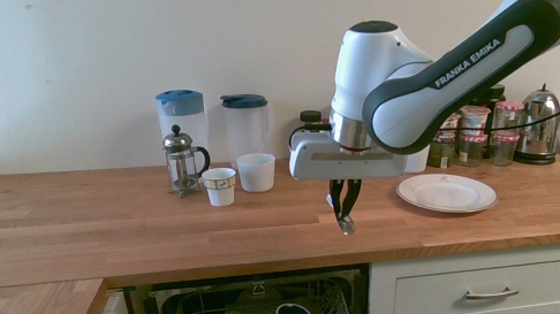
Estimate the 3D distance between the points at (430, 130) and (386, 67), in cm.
13.6
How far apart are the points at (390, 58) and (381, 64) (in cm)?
1.4
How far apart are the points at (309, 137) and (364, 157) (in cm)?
10.2
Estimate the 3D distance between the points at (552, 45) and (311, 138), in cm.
36.3
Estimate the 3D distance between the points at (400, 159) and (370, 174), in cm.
5.7
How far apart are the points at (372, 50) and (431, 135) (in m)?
0.152
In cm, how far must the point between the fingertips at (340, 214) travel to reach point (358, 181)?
8.7
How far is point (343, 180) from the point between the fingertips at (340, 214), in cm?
8.8
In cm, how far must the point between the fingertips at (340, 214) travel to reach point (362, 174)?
10.7
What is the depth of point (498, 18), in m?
0.507
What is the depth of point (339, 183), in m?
0.808
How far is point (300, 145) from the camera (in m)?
0.739
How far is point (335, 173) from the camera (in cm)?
78.3
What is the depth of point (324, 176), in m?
0.784
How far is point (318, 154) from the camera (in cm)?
75.7
